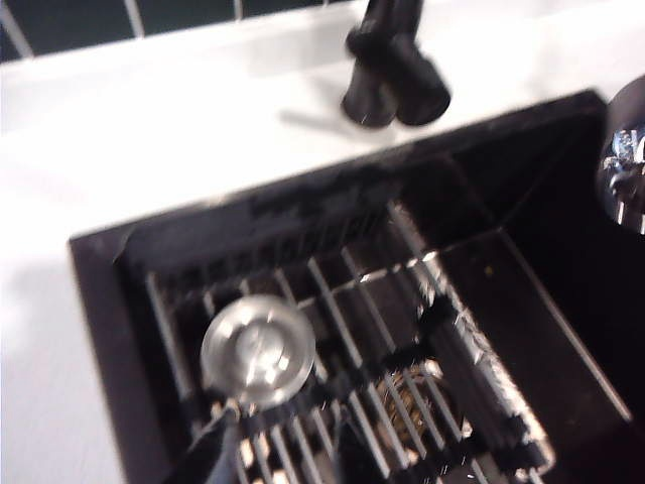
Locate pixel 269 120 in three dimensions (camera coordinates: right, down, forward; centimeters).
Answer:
(-5.3, -10.6, 39.5)

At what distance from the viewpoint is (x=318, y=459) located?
1.102 ft

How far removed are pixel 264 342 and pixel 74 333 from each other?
5.04 inches

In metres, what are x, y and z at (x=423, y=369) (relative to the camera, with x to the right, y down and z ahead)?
(0.076, 0.103, 0.374)

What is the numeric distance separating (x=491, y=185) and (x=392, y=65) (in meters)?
0.256

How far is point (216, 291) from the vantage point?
1.253 feet

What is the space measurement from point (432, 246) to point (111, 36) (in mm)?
401

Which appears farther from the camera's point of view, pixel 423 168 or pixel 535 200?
pixel 535 200

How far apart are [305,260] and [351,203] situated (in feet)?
0.255

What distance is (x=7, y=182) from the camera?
0.336 m

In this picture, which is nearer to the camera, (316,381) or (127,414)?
(127,414)

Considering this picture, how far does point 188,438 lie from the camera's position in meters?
0.282

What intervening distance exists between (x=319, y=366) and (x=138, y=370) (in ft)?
0.459

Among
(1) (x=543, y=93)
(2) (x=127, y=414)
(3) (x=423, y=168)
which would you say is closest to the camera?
(2) (x=127, y=414)

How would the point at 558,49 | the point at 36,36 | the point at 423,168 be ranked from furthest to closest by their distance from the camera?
the point at 558,49 > the point at 423,168 > the point at 36,36

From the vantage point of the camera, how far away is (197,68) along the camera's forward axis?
1.228 feet

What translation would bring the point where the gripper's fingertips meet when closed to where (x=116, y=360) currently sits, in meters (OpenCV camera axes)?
(-0.123, 0.034, 0.188)

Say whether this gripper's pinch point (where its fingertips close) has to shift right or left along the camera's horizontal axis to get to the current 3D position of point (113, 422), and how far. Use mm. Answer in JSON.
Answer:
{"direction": "left", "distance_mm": 117}

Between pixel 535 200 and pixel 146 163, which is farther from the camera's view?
pixel 535 200

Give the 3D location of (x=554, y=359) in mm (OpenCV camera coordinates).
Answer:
(259, 135, 533)

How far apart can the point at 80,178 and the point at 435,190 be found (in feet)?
1.003

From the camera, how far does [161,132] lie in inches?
14.76

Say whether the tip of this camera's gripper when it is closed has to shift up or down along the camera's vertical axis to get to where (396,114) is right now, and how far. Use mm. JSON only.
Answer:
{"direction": "up", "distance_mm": 130}

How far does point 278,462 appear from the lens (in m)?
0.331

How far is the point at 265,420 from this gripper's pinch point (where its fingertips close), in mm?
265

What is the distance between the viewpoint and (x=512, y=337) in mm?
542

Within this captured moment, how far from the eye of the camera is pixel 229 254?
0.339 m
